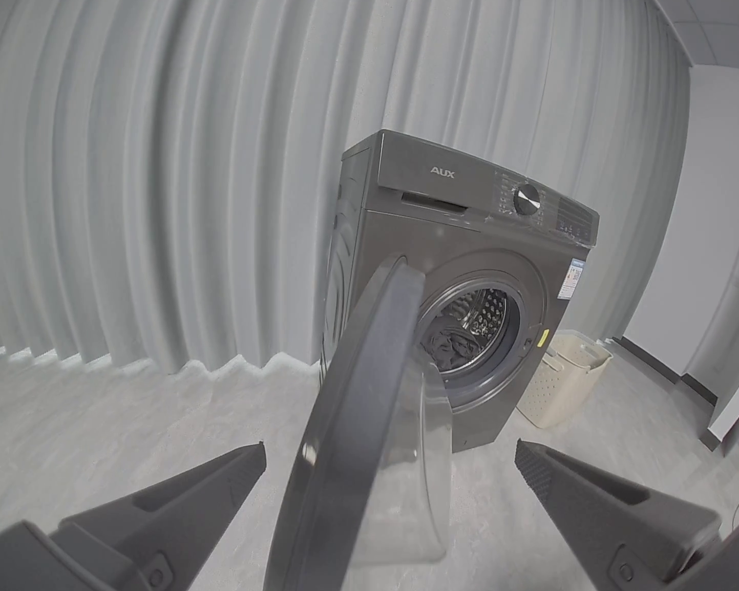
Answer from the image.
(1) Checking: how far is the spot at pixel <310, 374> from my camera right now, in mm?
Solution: around 1083 mm
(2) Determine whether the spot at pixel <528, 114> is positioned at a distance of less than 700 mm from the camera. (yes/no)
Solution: no
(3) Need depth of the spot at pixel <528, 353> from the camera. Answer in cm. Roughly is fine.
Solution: around 65 cm
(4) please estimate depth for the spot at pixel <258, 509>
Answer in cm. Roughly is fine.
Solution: around 54 cm
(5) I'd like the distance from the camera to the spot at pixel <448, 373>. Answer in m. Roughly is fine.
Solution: around 0.70 m
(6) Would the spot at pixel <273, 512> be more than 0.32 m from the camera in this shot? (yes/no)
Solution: yes
